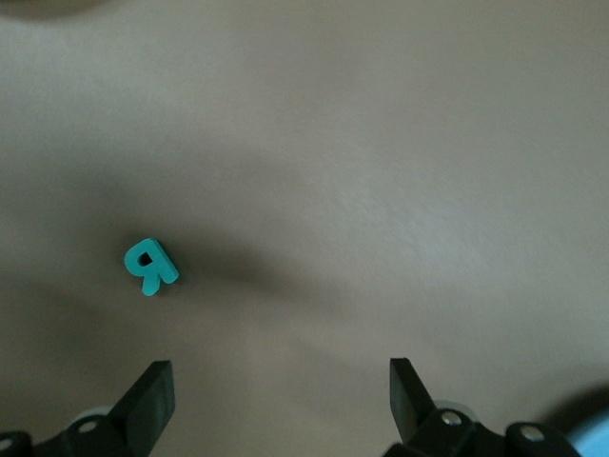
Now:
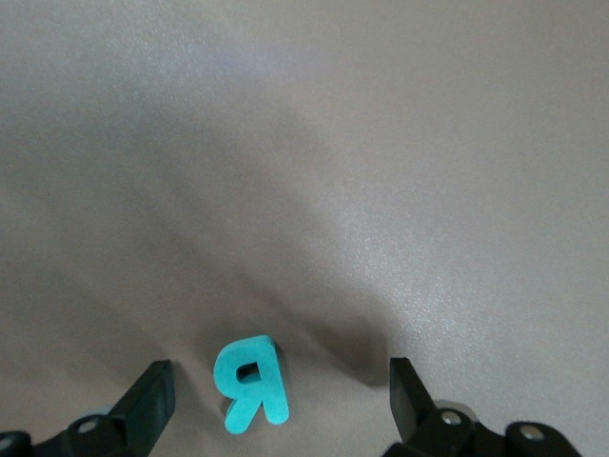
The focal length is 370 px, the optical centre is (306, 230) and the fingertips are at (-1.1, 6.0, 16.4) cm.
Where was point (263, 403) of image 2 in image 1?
[159, 274]
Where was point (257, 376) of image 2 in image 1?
[150, 260]
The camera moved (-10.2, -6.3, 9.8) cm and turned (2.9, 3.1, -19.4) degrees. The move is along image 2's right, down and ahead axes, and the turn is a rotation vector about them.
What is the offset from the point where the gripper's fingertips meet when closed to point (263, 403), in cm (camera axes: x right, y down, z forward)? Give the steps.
Match in image 1: (159, 274)
Lens distortion: small
With the camera's turn undone = (159, 274) rotated by (-2.9, -3.1, 19.4) degrees = (125, 238)
Shift in y = 238 − 403 = -165 px
Pixels from centre = 238 − 230 = 8 px
Depth = (focal length × move down − pixels from centre × move ahead) / shift = (370 × (-6.3) − 8 × 9.8) / (-165) = (-2331 − 78.4) / (-165) = -2409.4 / (-165) = 14.6 cm
Right of the camera = (x − centre x) × depth / focal length = (263 − 306) × 14.6 / 370 = -1.7 cm
Down from the camera = (y − centre y) × depth / focal length = (403 − 230) × 14.6 / 370 = 6.8 cm
Offset = (right, down, depth) − fingertips = (-1.7, 6.8, 14.6) − (-1.1, 6.0, 16.4) = (-0.6, 0.8, -1.8) cm
Between the fingers? yes
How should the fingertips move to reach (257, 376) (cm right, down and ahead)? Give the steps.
Match in image 1: (150, 260)
Lens distortion: small
With the camera's turn undone = (150, 260) rotated by (-2.9, -3.1, 19.4) degrees = (122, 221)
Shift in y = 221 − 376 = -155 px
Pixels from centre = 221 − 230 = -9 px
Depth = (focal length × move down − pixels from centre × move ahead) / shift = (370 × (-6.3) − (-9) × 9.8) / (-155) = (-2331 − (-88.2)) / (-155) = -2242.8 / (-155) = 14.5 cm
Right of the camera = (x − centre x) × depth / focal length = (257 − 306) × 14.5 / 370 = -1.9 cm
Down from the camera = (y − centre y) × depth / focal length = (376 − 230) × 14.5 / 370 = 5.7 cm
Offset = (right, down, depth) − fingertips = (-1.9, 5.7, 14.5) − (-1.1, 6.0, 16.4) = (-0.8, -0.3, -1.9) cm
Between the fingers? yes
